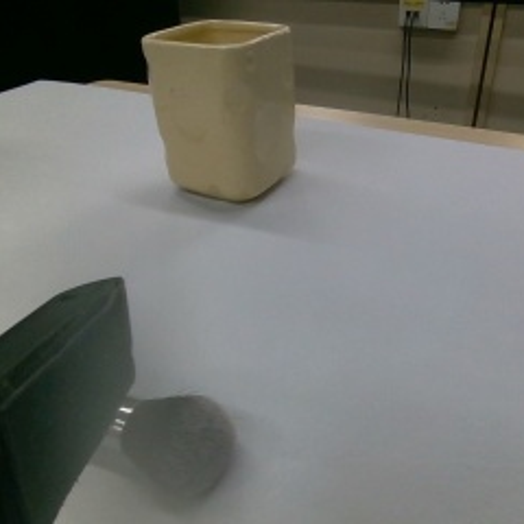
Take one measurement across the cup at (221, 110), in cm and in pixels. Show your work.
Actual size ≈ 9.5 cm
Edge pixels: (156, 110), (293, 110)
Size in pixels = 293 - 156 = 137 px
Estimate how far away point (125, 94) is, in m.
0.58
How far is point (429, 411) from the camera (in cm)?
19.8
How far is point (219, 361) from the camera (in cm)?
22.3
